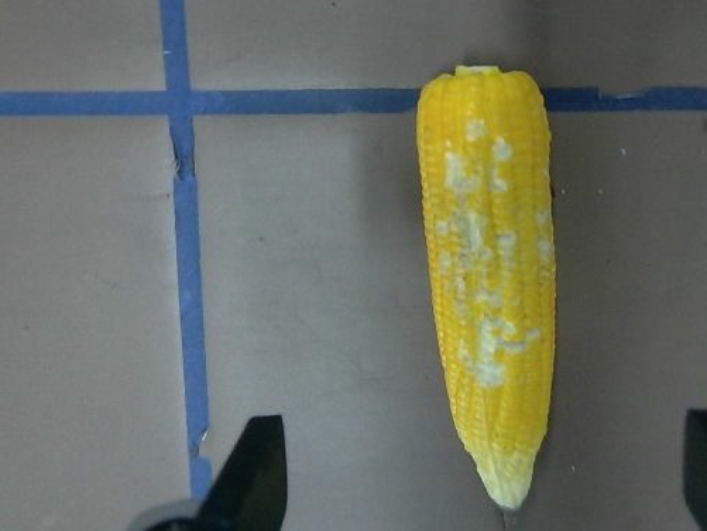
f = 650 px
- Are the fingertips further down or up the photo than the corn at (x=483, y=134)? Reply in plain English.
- In the photo, the fingertips appear further down.
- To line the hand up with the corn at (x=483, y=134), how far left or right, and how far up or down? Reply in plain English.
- The alignment correction needed for the corn in the tool frame is 6mm to the right and 70mm up.
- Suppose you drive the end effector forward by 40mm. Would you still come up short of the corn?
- Yes.
